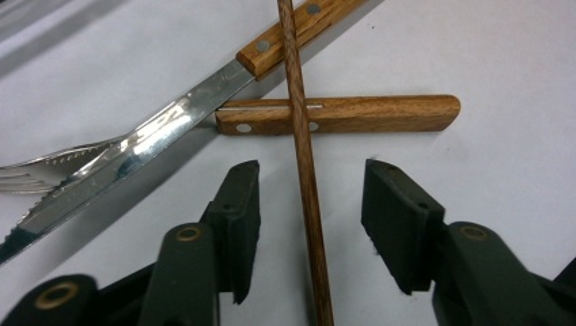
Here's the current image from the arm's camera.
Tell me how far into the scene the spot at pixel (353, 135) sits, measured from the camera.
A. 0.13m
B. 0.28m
A. 0.13m
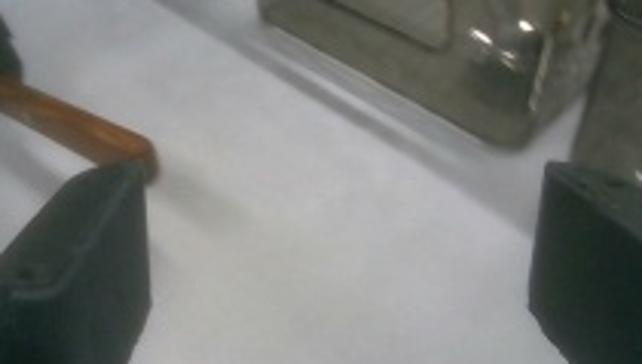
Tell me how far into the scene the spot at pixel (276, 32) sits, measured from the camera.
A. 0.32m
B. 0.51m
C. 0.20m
A. 0.32m
